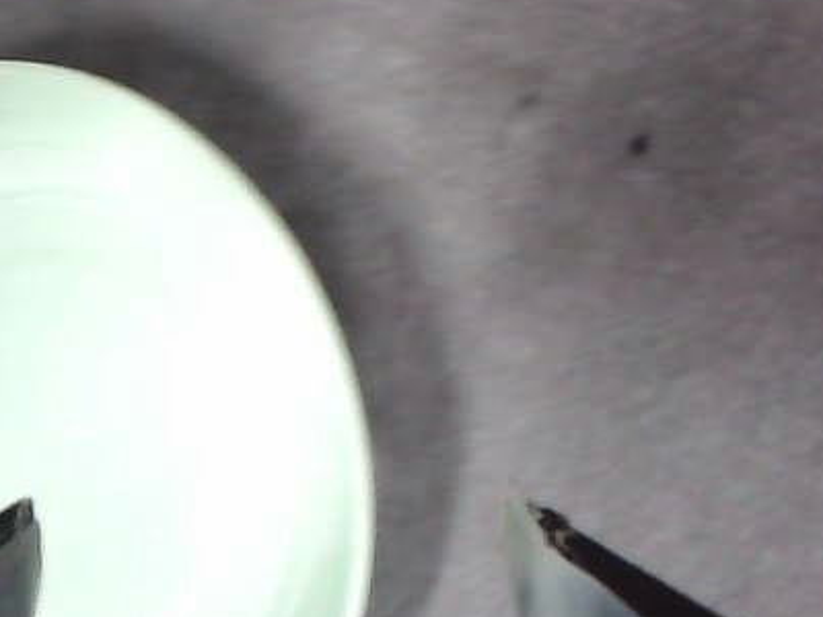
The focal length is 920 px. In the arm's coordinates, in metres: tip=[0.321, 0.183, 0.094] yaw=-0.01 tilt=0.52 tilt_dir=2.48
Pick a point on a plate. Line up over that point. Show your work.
Plate: pixel (7, 286)
Spot straight below the gripper: (428, 437)
Offset right in the image ≈ -0.116 m
Offset up in the image ≈ 0.032 m
Image right, in the arm's axes = (cos(yaw), sin(yaw)) = (cos(-0.01), sin(-0.01)) = (1.000, -0.010)
Image up, in the arm's axes = (-sin(yaw), cos(yaw)) = (0.010, 1.000)
Move = offset right · image right + offset up · image up = -0.116 · (1.000, -0.010) + 0.032 · (0.010, 1.000) = (-0.116, 0.033) m
Target = tip + move = (0.321, 0.183) + (-0.116, 0.033) = (0.205, 0.216) m
Length of the move = √((-0.116)² + 0.033²) = 0.121 m
Lined up to begin with (within 0.02 m)? 0.121 ≥ 0.02, so no
